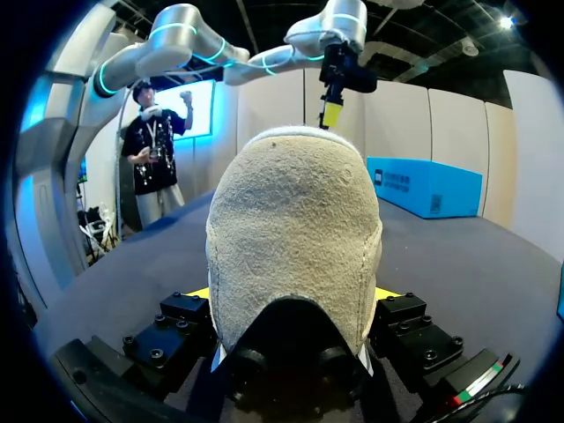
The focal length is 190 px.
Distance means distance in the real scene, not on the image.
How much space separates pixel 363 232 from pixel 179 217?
0.43m

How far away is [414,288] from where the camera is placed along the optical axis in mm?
154

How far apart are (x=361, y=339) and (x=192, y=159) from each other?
2.11 meters

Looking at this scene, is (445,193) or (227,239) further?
(445,193)

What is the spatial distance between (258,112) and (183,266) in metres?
1.84

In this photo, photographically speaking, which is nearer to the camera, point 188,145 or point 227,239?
point 227,239

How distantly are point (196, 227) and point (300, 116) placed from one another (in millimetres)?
1524

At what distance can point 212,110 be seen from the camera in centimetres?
158.5

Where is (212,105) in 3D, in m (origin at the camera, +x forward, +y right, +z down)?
(1.564, -0.857, -1.178)

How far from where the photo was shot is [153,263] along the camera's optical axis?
0.623 ft

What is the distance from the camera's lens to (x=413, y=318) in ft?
0.21

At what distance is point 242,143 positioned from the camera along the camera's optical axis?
5.990 ft

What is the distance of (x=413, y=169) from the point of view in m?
0.40

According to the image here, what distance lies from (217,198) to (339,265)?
50 millimetres

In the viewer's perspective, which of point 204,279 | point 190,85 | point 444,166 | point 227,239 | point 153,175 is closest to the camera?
point 227,239

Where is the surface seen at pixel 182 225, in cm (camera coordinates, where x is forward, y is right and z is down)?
(32.9, -22.6, 1.7)

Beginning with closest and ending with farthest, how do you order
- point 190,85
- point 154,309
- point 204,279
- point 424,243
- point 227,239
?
point 227,239 < point 154,309 < point 204,279 < point 424,243 < point 190,85

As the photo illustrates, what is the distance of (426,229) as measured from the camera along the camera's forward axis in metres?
0.31

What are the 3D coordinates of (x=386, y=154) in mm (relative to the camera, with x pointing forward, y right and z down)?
(1709, 976, -658)

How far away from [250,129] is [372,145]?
129.0 centimetres

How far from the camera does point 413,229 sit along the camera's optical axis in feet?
1.02

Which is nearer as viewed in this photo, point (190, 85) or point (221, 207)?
point (221, 207)

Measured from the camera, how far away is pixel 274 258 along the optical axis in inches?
2.25
